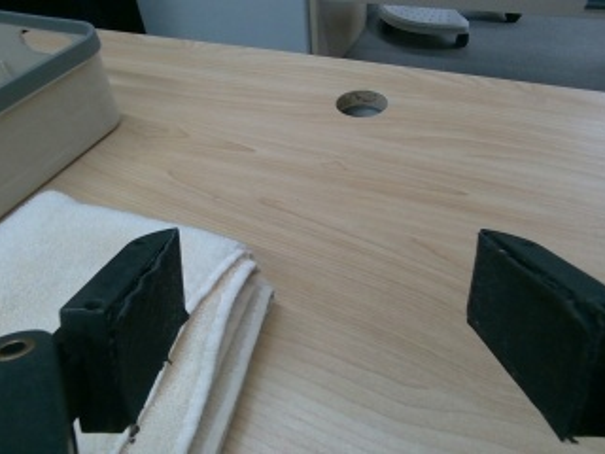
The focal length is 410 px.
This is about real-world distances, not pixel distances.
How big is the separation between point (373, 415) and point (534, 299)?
0.489 feet

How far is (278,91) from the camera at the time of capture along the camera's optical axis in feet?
1.399

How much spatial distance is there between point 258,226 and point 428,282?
12.2 cm

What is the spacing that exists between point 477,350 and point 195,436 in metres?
0.148

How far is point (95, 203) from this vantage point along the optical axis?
32.5 cm

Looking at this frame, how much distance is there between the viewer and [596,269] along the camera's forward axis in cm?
25.1

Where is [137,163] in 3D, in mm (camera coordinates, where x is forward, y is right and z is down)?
(357, -146, -56)

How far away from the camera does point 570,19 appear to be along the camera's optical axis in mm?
1823

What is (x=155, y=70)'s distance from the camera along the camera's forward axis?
0.484 metres

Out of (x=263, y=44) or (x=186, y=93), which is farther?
(x=263, y=44)

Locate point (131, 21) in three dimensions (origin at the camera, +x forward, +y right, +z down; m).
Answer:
(1.397, -0.593, -0.711)

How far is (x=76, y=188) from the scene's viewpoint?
33.9cm

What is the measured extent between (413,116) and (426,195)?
10.7 centimetres

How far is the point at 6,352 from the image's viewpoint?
0.061 m

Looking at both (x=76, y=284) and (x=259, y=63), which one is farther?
(x=259, y=63)

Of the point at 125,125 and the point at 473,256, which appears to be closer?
the point at 473,256

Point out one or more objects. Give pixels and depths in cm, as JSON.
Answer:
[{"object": "towel", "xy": [33, 275], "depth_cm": 20.4}]

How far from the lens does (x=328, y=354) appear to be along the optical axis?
0.224 metres
